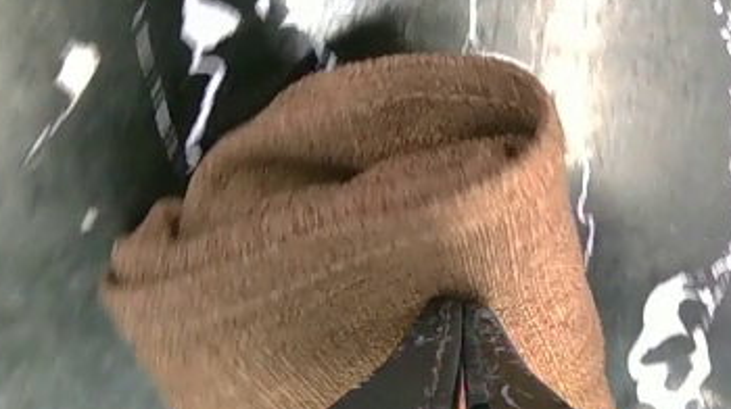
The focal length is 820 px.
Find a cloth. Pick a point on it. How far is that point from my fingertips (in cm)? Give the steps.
Where the fingertips would meet: at (462, 320), depth ≈ 14.9 cm
Cloth: at (397, 184), depth ≈ 13.1 cm
Forward = object depth − fingertip depth = 13.1 − 14.9 = -1.8 cm
Right of the fingertips ≈ -1.0 cm
Down from the fingertips ≈ -2.4 cm
Distance = √(forward² + right² + down²) = √((-1.8)² + (-1.0)² + (-2.4)²) = 3.2 cm
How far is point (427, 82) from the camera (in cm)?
13.0
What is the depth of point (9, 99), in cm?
12.3
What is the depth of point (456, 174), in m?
0.132
